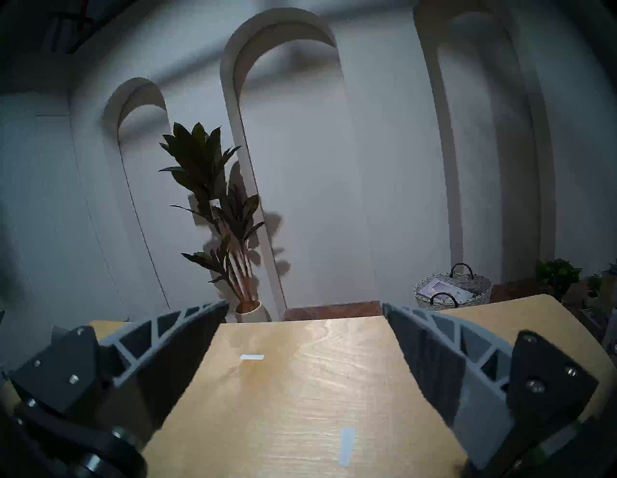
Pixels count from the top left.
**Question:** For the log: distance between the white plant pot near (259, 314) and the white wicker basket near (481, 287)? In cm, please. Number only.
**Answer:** 144.5

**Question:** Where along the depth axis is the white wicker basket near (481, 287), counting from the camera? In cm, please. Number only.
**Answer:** 117.8

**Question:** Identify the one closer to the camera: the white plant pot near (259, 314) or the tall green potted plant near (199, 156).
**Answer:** tall green potted plant

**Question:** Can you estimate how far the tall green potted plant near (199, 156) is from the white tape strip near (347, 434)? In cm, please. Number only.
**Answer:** 151.4

